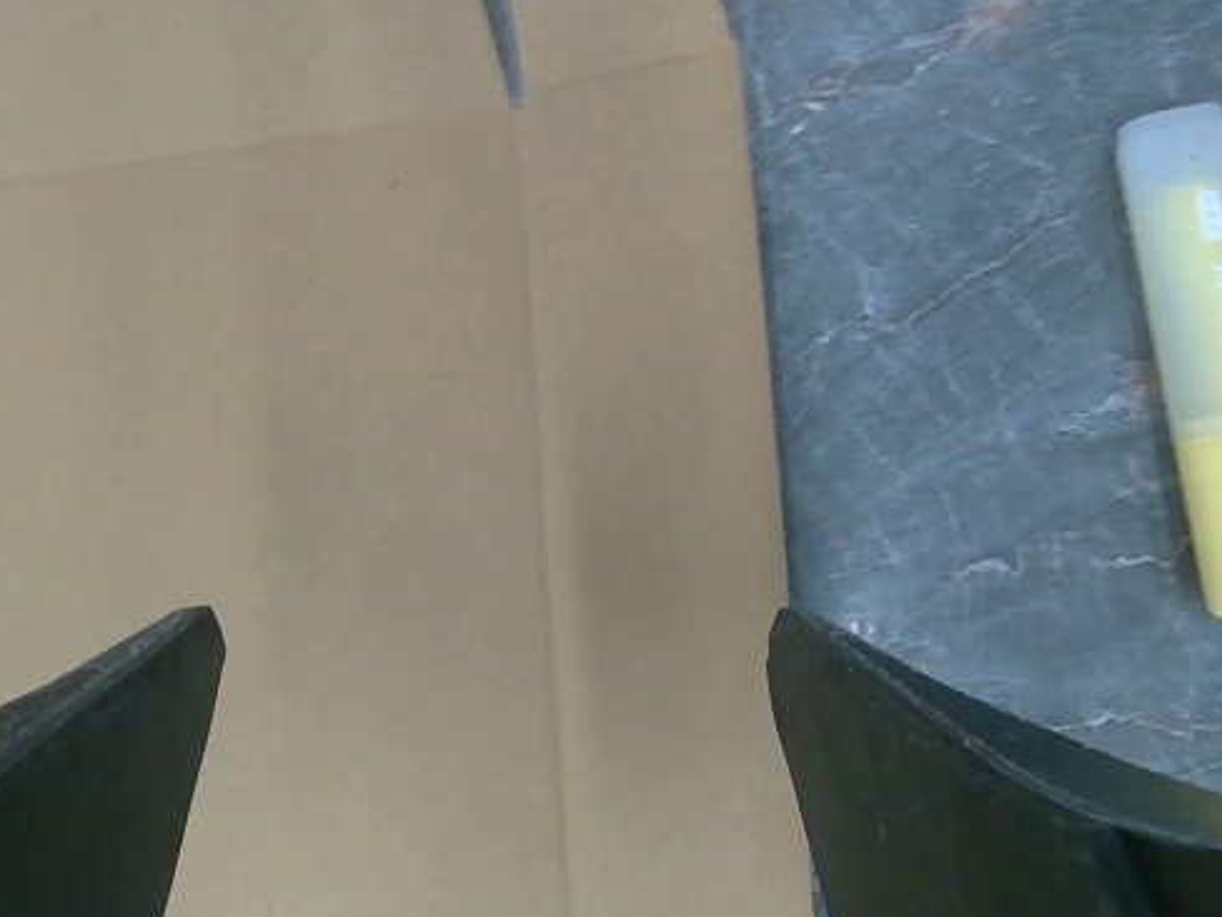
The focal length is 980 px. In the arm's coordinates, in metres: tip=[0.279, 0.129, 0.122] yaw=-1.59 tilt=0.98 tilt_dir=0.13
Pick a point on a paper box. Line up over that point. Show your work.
Paper box: pixel (299, 334)
Going straight down, the gripper lands at: (587, 613)
Gap right in the image: about -0.081 m
Gap up in the image: about 0.078 m
Image right, in the arm's axes = (cos(yaw), sin(yaw)) = (cos(-1.59), sin(-1.59)) = (-0.019, -1.000)
Image up, in the arm's axes = (-sin(yaw), cos(yaw)) = (1.000, -0.019)
Move = gap right * image right + gap up * image up = -0.081 * (-0.019, -1.000) + 0.078 * (1.000, -0.019) = (0.080, 0.080) m
Goal = tip + move = (0.279, 0.129) + (0.080, 0.080) = (0.359, 0.209) m
Distance to move = sqrt(0.080^2 + 0.080^2) = 0.113 m
Lined up before the move (within 0.02 m)? 0.113 >= 0.02, so no
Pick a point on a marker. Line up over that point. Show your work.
Marker: pixel (1218, 347)
Going straight down, the gripper lands at: (587, 613)
Gap right in the image: about 0.147 m
Gap up in the image: about 0.060 m
Image right, in the arm's axes = (cos(yaw), sin(yaw)) = (cos(-1.59), sin(-1.59)) = (-0.019, -1.000)
Image up, in the arm's axes = (-sin(yaw), cos(yaw)) = (1.000, -0.019)
Move = gap right * image right + gap up * image up = 0.147 * (-0.019, -1.000) + 0.060 * (1.000, -0.019) = (0.057, -0.148) m
Goal = tip + move = (0.279, 0.129) + (0.057, -0.148) = (0.336, -0.019) m
Distance to move = sqrt(0.057^2 + (-0.148)^2) = 0.159 m
Lined up before the move (within 0.02 m)? 0.159 >= 0.02, so no
